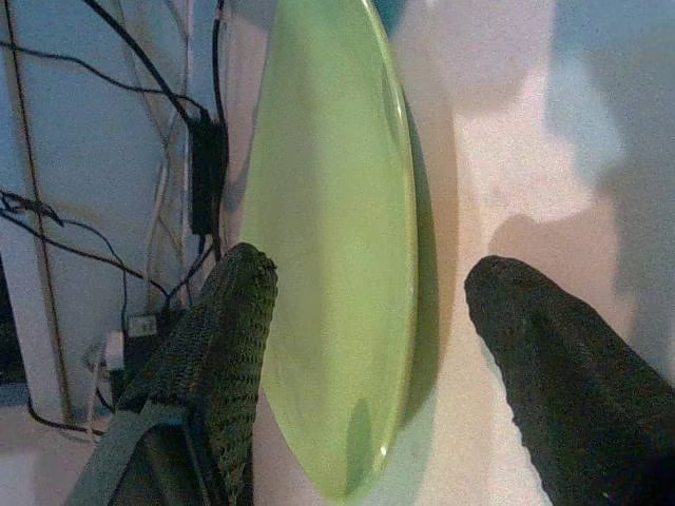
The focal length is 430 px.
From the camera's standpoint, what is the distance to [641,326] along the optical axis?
0.081m

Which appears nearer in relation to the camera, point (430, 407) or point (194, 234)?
point (430, 407)

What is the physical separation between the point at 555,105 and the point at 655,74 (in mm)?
20

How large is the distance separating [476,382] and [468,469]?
2.7 cm

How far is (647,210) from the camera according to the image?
8.1 centimetres

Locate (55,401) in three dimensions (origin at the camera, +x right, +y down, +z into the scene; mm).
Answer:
(-415, 204, 618)

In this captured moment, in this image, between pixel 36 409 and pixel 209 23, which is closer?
pixel 209 23

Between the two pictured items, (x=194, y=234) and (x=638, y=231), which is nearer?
(x=638, y=231)

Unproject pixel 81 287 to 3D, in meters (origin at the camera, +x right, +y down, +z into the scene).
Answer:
(-0.335, 0.035, 0.549)

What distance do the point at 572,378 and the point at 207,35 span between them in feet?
1.603

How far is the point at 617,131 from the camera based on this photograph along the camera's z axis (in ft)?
0.278

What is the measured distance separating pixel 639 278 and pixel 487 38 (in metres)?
0.071

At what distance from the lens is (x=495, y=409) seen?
11.3 centimetres

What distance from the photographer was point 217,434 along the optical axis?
0.065 meters

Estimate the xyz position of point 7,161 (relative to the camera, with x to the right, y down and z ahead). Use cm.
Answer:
(-34.2, -10.1, 43.4)

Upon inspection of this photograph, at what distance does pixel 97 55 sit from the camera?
1.375 feet

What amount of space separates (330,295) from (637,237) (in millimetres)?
138

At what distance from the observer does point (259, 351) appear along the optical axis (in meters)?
0.088

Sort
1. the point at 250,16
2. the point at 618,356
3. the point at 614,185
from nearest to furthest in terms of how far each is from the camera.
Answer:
the point at 618,356 → the point at 614,185 → the point at 250,16

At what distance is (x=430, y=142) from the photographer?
0.437 feet

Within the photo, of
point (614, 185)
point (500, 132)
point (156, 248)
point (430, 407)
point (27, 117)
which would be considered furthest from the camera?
point (156, 248)

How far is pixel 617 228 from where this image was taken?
85 mm

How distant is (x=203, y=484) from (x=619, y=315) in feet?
0.268
